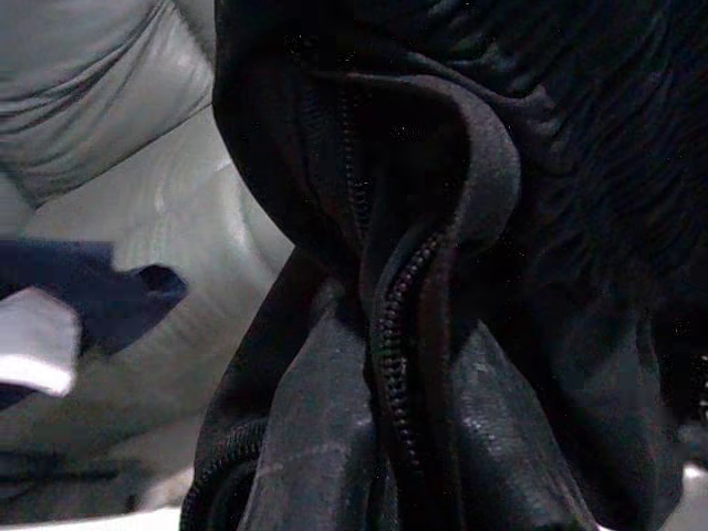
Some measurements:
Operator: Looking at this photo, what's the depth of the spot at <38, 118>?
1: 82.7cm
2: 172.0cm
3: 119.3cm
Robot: 1
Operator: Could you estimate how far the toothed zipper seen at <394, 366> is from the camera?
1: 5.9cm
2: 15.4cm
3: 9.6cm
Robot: 1
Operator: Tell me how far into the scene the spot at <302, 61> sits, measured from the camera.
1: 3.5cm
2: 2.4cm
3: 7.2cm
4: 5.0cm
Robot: 3
